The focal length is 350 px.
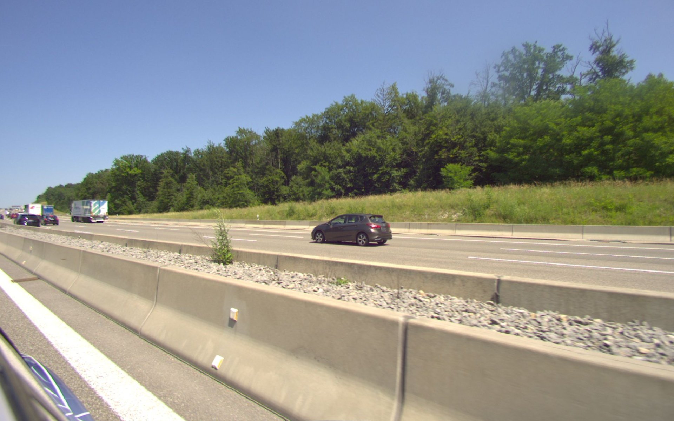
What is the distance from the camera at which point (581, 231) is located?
62.4 ft

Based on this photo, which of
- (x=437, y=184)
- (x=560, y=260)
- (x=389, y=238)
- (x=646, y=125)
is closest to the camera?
(x=560, y=260)

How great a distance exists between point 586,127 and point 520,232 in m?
16.0

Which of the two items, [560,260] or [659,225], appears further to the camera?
[659,225]

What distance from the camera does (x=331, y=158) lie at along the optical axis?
5389cm

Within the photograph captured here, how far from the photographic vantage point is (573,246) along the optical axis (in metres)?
15.3

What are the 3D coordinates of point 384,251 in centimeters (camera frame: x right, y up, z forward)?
(211, -164, 1413)

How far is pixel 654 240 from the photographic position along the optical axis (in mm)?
16926

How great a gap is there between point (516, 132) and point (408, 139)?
63.6 feet

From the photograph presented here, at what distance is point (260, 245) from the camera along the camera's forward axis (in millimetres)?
17706

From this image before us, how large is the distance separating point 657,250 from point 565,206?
11466 mm

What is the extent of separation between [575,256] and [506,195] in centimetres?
1692

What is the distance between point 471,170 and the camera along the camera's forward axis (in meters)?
41.7

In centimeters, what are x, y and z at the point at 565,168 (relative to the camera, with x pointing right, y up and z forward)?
(2128, 360, 3185)

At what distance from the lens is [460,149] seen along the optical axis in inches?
1638

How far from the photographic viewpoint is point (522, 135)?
3526 centimetres

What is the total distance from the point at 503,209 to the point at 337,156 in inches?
1244

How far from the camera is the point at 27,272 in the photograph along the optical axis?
9.23 m

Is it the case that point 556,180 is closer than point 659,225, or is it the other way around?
point 659,225

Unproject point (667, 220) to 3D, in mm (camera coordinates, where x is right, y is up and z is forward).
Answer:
(18782, -586, 19595)

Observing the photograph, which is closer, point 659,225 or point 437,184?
point 659,225

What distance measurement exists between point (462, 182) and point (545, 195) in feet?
39.2

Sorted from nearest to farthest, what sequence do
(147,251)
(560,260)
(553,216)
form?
1. (147,251)
2. (560,260)
3. (553,216)
